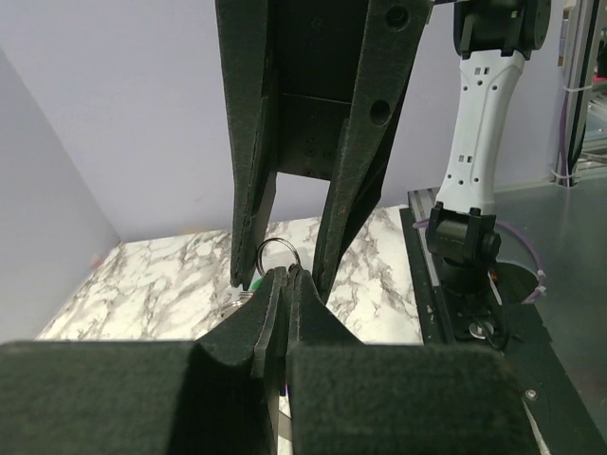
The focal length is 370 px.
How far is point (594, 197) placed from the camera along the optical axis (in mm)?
679

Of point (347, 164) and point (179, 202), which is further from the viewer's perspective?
point (179, 202)

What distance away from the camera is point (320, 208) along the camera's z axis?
33.56 inches

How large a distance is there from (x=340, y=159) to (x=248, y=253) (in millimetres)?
54

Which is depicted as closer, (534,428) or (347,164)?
(347,164)

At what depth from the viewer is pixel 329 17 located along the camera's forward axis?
0.137 metres

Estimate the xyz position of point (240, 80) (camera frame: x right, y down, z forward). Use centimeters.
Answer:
(-2.6, -5.9, 14.3)

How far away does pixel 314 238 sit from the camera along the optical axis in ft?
2.551

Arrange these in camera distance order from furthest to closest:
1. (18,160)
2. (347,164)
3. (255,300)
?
(18,160)
(347,164)
(255,300)

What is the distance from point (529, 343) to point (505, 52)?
35.4 cm

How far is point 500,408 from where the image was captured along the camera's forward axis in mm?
31

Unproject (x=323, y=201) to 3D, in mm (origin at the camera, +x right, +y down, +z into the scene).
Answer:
(39, -69, 843)

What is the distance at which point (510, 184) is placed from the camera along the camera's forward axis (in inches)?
30.60

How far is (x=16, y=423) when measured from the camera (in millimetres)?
30

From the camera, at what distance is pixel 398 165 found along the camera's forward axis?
0.800m

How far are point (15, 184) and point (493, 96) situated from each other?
2.746 ft

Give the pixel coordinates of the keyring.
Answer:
(277, 240)

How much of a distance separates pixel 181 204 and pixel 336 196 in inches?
32.31
